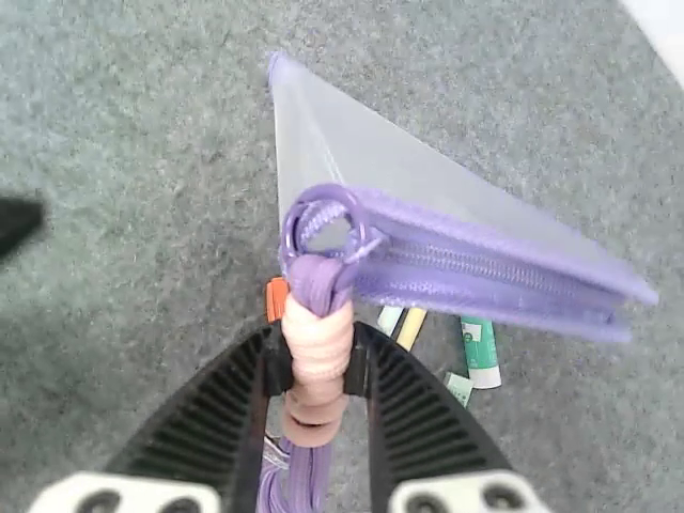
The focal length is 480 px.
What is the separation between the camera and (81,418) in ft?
0.913

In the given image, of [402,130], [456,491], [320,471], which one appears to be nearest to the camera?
[456,491]

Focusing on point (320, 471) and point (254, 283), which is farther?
point (254, 283)

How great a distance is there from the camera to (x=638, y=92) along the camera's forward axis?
37.1cm

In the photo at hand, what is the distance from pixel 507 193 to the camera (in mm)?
341

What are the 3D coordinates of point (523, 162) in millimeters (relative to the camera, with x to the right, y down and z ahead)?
(123, -68, 347)

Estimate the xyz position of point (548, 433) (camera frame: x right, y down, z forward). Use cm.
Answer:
(13.1, 11.7, 32.3)

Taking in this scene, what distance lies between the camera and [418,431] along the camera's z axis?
91mm

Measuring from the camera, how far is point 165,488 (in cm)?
7.4

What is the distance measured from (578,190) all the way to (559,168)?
0.070ft

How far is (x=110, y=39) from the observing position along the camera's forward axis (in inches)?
12.21

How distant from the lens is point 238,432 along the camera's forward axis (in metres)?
0.090

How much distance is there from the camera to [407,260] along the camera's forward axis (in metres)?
0.130

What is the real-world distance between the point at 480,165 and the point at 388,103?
78 mm

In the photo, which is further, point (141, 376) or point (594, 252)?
point (594, 252)

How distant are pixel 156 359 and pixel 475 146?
0.253m

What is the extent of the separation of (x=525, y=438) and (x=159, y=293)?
0.253m

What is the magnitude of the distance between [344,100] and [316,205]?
24.0 cm

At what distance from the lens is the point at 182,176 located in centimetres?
30.7

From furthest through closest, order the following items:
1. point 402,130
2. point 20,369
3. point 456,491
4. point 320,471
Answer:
point 402,130 → point 20,369 → point 320,471 → point 456,491

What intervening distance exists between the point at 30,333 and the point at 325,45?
0.852 feet

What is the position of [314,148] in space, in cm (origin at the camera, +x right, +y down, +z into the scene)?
(-2.5, -7.3, 32.3)
